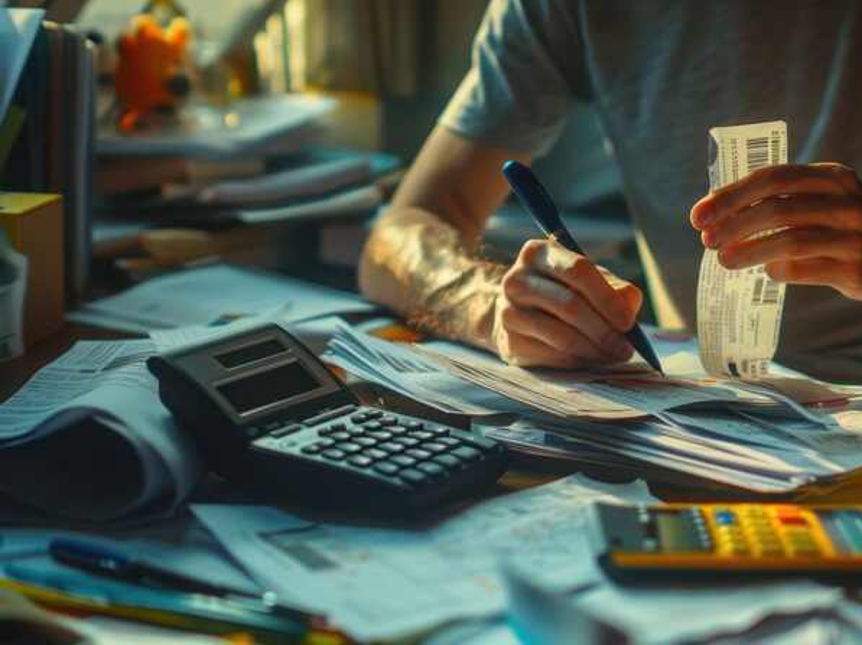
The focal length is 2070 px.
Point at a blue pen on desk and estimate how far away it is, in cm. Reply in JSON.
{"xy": [163, 577], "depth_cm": 95.7}
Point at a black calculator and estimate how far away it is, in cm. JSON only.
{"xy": [314, 430], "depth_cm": 107.7}
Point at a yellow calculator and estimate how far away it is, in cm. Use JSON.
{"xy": [773, 538], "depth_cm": 95.3}
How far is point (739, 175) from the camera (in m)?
1.19
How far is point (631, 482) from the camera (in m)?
1.08
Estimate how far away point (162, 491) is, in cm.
103.0
